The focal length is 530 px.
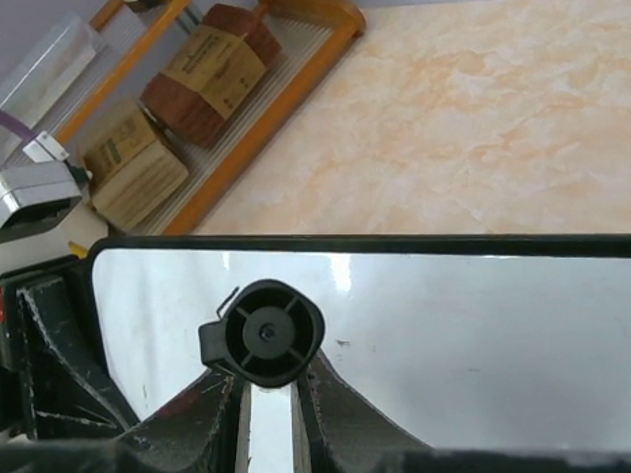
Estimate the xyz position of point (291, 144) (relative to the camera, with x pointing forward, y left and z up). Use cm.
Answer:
(56.8, 2.6, 9.7)

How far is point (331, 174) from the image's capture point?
1.700 feet

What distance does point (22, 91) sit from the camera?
516mm

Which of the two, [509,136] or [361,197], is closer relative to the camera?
[509,136]

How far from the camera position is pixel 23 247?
0.29 m

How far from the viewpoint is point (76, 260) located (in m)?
0.31

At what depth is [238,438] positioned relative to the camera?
0.09 metres

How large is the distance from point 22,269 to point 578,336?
27.5 centimetres

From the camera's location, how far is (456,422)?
0.18 meters

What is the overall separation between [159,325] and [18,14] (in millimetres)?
586

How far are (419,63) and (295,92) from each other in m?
0.13

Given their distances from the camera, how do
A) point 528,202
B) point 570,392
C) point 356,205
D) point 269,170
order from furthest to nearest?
1. point 269,170
2. point 356,205
3. point 528,202
4. point 570,392

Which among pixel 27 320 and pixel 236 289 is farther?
pixel 27 320

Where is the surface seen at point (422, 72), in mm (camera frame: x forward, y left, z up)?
(529, -103, 158)

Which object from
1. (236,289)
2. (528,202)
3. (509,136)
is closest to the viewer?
(236,289)

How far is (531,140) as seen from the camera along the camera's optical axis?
431 millimetres

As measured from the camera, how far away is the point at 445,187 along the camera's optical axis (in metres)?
0.45

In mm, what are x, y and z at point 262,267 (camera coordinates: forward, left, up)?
(218, 22, -13)

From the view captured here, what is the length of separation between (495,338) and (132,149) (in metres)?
0.50

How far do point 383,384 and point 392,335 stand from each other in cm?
2.0

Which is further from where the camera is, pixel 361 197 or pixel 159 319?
pixel 361 197

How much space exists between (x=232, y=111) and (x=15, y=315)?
383mm

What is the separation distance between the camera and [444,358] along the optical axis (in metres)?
0.18
